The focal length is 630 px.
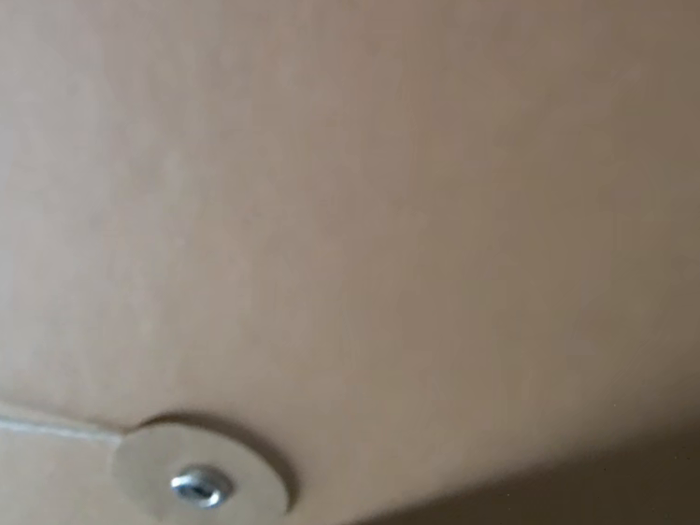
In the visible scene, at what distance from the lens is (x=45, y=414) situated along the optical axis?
0.091 meters

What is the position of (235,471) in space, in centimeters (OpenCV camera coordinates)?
(-1.6, 2.7, 8.6)

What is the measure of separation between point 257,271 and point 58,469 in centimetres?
6.3

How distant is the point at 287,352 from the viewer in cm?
7.0

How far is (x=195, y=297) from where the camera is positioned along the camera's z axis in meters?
0.066

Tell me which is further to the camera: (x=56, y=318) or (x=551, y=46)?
(x=56, y=318)

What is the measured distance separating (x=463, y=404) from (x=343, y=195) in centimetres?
2.8

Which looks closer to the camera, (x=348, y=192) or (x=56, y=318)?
(x=348, y=192)

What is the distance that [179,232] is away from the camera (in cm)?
5.9

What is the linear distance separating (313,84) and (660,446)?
1.91 inches

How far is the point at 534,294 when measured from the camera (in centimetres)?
5.7

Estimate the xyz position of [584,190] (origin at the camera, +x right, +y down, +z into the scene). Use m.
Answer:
(0.017, -0.005, 0.049)

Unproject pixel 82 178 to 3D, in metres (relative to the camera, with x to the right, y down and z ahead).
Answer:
(-0.025, -0.007, 0.056)

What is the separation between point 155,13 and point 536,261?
0.035 meters

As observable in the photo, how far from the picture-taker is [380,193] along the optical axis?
52mm

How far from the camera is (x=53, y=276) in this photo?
68 millimetres

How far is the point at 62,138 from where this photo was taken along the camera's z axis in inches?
2.10

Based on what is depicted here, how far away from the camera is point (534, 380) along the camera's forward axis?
64mm

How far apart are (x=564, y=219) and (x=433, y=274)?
0.039ft
